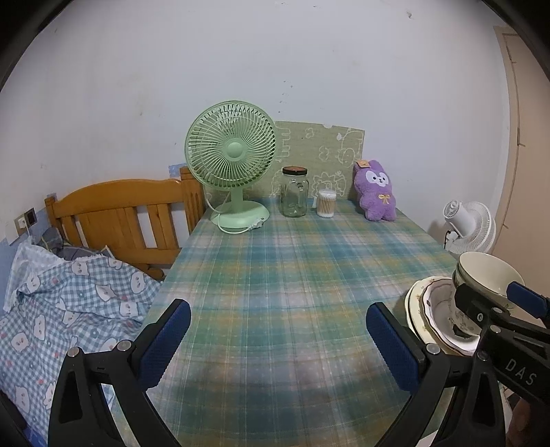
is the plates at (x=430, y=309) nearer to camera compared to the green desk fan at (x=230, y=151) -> Yes
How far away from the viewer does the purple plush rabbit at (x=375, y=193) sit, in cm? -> 60.3cm
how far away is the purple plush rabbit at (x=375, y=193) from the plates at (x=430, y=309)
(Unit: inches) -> 17.8in
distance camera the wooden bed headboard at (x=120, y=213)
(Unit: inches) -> 26.4in
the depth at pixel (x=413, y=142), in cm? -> 63.3cm
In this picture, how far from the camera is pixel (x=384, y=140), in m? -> 0.635m
